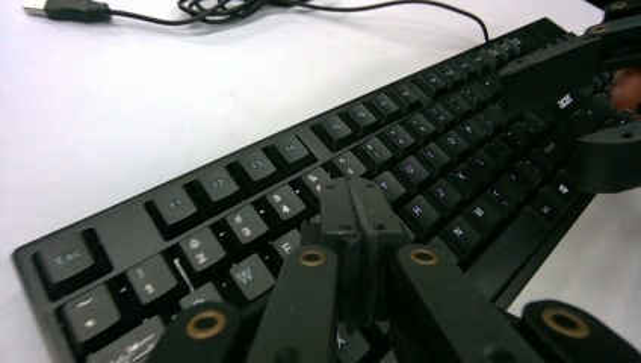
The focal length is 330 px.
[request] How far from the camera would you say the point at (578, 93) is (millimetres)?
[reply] The point at (578, 93) sits about 251 mm away.
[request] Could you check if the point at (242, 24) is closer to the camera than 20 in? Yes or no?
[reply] Yes.
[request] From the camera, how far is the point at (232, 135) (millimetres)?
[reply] About 183 mm.
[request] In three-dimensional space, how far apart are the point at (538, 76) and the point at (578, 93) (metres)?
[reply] Around 0.141 m.
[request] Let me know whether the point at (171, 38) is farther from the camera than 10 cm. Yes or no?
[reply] Yes.
